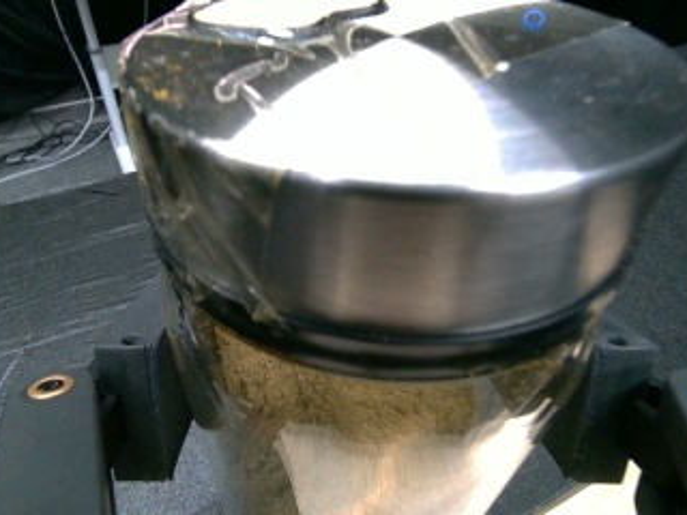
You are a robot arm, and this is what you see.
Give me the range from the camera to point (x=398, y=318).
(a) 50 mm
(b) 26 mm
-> (a) 50 mm
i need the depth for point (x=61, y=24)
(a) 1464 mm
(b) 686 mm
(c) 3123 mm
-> (a) 1464 mm
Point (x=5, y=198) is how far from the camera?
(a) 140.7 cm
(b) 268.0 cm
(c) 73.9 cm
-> (a) 140.7 cm
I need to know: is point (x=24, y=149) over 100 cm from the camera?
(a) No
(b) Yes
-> (b) Yes
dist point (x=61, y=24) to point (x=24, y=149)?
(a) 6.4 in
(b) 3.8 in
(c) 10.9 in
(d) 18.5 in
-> (d) 18.5 in
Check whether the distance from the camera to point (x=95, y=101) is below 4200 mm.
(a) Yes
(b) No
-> (a) Yes
